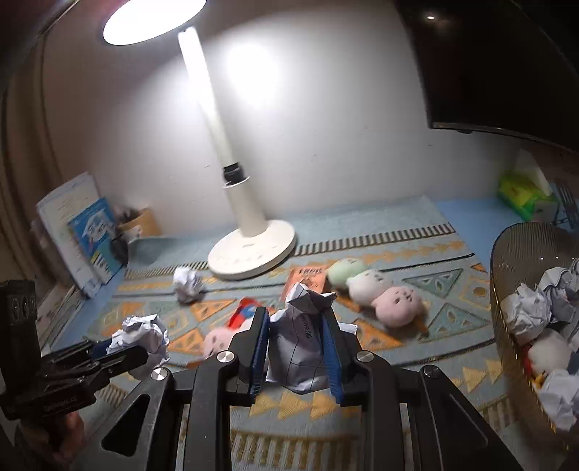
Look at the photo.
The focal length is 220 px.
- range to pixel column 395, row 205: 373 millimeters
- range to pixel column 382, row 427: 43 millimeters
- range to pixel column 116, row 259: 495 millimeters
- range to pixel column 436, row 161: 319 millimeters
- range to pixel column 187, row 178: 411 millimeters
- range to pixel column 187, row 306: 297 millimeters
